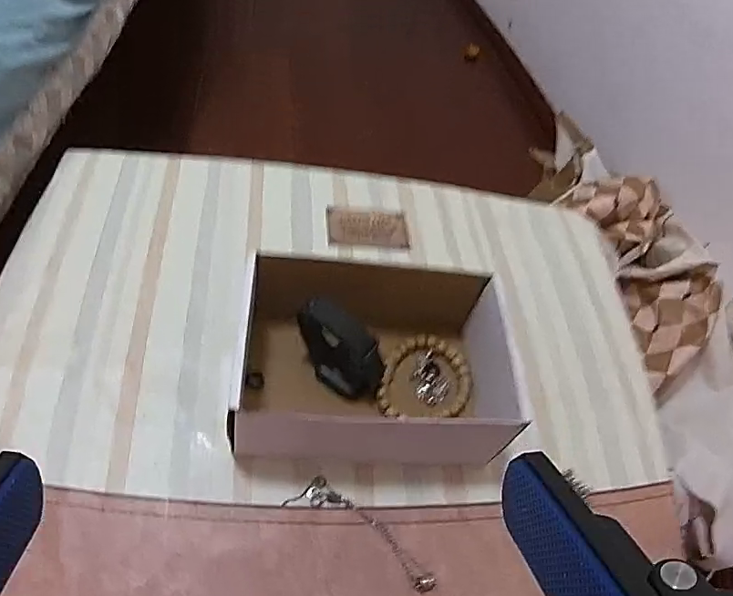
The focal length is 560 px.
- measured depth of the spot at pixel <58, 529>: 29.1 cm
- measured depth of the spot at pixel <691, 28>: 90.0 cm
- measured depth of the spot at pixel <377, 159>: 131.6 cm
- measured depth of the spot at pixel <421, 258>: 49.9 cm
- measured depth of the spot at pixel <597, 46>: 124.4 cm
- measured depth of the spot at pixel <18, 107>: 48.8 cm
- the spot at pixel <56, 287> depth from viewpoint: 40.1 cm
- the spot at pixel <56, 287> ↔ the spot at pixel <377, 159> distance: 100.9 cm
